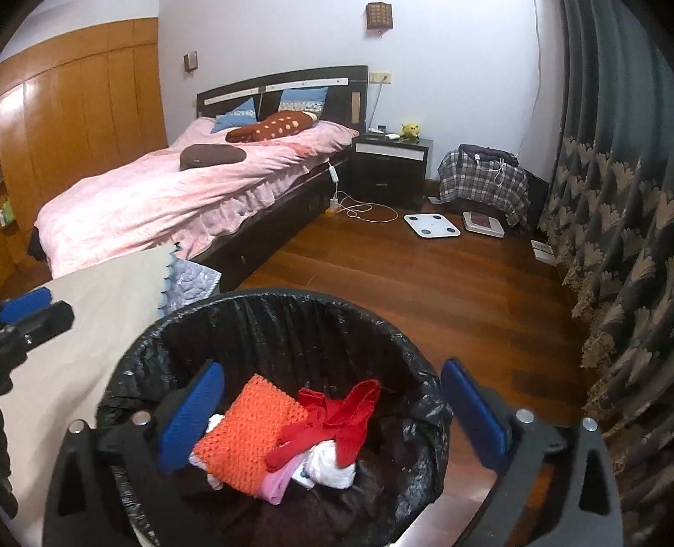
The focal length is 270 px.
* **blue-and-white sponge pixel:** not in this picture
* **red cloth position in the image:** (x=332, y=416)
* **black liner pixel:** (x=148, y=336)
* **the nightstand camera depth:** 168.6cm
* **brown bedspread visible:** no
